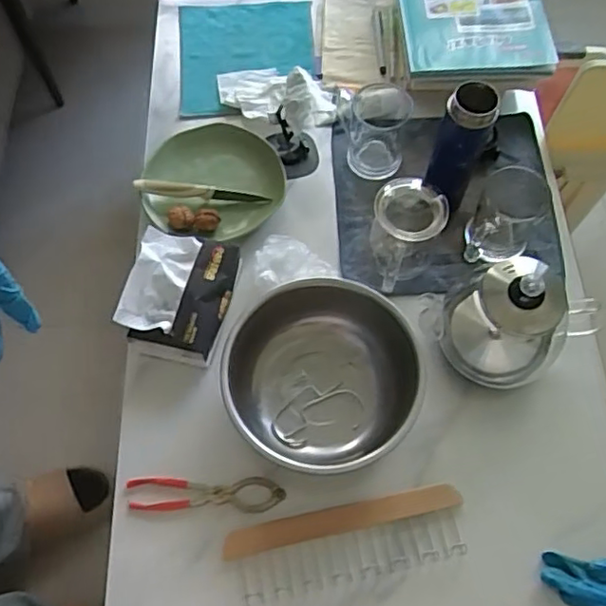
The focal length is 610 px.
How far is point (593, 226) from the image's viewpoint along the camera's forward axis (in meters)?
1.38

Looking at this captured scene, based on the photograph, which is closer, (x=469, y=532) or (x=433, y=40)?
(x=469, y=532)

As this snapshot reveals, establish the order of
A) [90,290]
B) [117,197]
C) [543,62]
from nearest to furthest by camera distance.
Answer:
[543,62]
[90,290]
[117,197]

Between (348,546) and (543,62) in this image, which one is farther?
(543,62)

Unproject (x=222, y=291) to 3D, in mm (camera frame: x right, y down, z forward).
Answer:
(-100, -15, 768)

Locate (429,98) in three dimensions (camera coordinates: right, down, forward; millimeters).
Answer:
(189, -305, 916)

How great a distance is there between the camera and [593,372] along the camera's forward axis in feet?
2.45

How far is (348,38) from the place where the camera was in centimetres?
102.4

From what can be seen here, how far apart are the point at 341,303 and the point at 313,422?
147 mm

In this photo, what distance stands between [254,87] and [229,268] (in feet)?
1.14

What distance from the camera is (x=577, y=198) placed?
1.07 m

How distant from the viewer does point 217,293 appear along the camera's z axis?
2.502ft

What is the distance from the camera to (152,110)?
37.56 inches

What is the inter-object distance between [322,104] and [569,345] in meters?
0.44

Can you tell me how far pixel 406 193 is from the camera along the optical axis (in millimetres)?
760

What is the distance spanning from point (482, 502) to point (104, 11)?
1570mm

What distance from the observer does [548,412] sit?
2.443 ft

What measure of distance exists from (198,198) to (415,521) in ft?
1.65

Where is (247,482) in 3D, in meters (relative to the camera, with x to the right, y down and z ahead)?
(-0.064, 0.205, 0.704)

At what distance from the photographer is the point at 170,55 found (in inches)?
40.95

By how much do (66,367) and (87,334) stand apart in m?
0.08

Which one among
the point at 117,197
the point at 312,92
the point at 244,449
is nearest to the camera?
the point at 244,449
